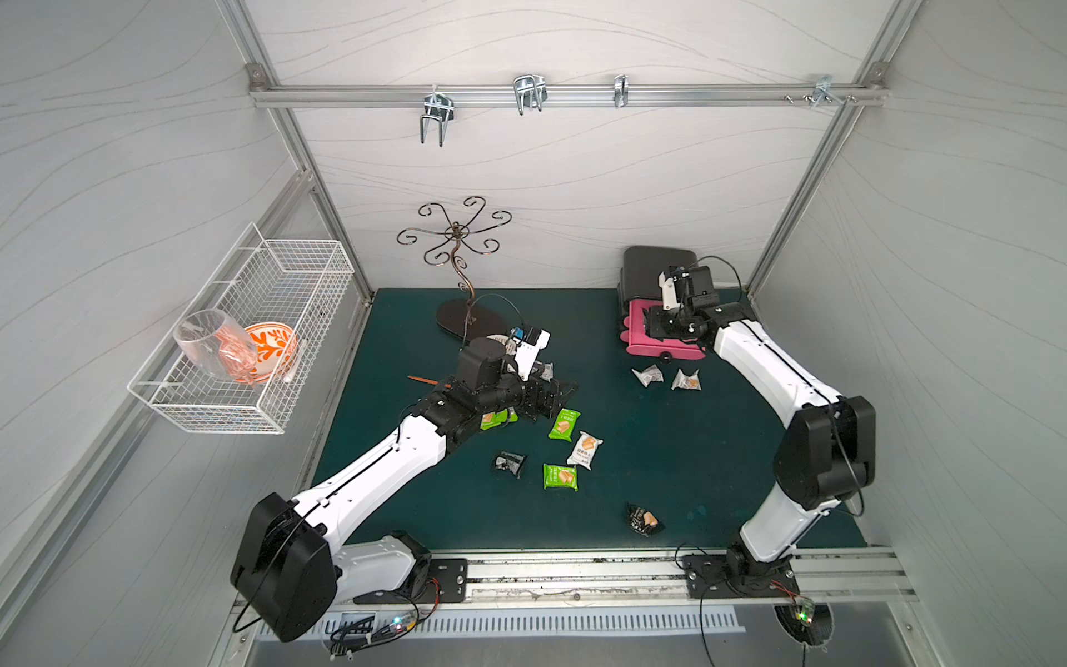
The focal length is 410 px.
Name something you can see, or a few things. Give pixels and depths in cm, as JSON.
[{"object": "white cookie packet", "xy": [691, 381], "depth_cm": 100.7}, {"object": "white cookie packet", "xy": [583, 453], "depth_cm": 89.9}, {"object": "white cookie packet near drawer", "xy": [653, 373], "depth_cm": 102.0}, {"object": "metal scroll jewelry stand", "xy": [469, 317], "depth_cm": 114.5}, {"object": "clear glass cup", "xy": [205, 336], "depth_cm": 49.3}, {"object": "orange patterned bowl", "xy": [275, 344], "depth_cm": 68.8}]
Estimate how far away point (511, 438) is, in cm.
95.6
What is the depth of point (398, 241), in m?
0.89
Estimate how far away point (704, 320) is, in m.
0.65
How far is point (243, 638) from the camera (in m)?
0.69
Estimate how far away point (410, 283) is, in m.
1.25
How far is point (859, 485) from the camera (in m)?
0.49
